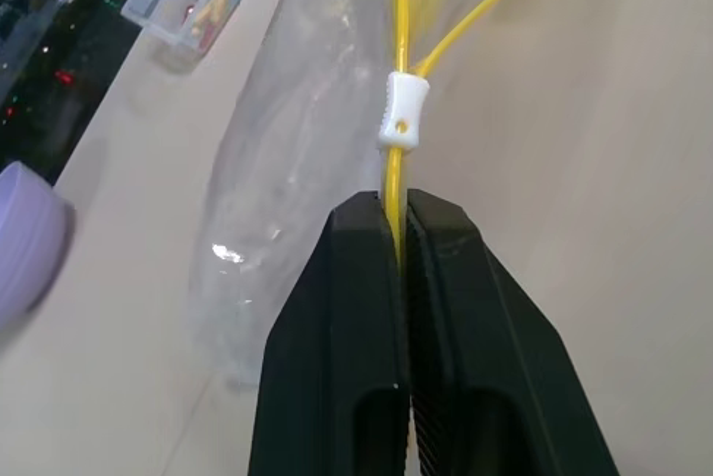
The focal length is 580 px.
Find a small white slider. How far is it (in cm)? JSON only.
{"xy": [407, 90], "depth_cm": 9.5}
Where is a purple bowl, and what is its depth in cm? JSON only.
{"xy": [3, 262], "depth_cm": 39.8}
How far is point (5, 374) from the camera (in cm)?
40.9
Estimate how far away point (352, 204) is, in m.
0.090
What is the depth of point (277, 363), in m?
0.065
